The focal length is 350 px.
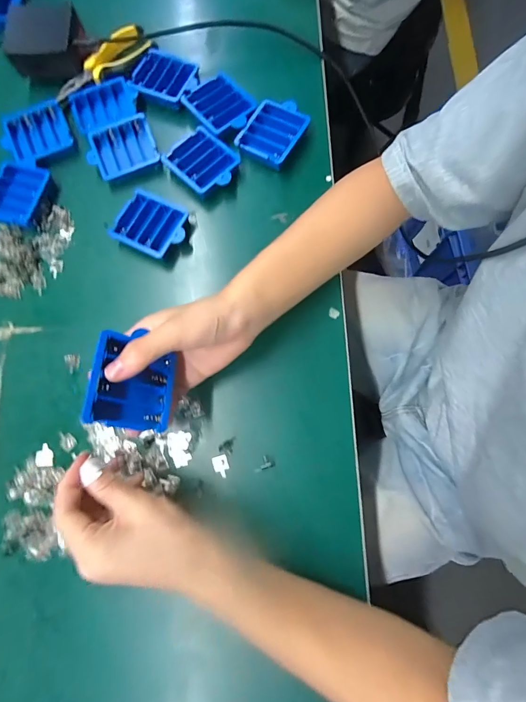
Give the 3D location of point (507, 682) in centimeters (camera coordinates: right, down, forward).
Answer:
(15.3, 20.7, 22.6)

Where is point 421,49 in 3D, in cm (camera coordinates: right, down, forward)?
(35.0, -66.9, 75.6)

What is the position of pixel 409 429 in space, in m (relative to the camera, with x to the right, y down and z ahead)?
(0.196, 0.104, 0.474)

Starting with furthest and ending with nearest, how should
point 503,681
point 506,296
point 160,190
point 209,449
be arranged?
point 160,190 > point 209,449 > point 506,296 > point 503,681

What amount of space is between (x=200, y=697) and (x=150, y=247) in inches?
16.92

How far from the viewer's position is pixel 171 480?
0.351 meters

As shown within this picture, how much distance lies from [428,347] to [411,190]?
0.233m

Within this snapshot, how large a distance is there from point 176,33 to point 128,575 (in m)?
0.571

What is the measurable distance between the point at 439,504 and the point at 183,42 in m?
0.654

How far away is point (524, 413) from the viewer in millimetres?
269

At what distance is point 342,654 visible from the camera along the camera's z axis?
0.893ft

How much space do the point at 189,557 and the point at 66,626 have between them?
0.550 feet

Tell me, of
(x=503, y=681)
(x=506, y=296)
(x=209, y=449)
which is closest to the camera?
(x=503, y=681)

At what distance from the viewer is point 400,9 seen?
0.611m

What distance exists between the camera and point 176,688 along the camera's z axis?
31.9cm

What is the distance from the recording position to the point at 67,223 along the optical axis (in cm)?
41.0

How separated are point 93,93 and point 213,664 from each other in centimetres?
63.0

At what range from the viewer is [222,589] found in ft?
0.884

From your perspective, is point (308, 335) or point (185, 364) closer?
point (185, 364)

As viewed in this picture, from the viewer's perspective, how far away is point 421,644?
295 mm

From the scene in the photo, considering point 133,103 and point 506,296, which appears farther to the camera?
point 133,103

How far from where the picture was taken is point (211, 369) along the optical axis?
32.7 cm

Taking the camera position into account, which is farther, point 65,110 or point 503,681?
point 65,110
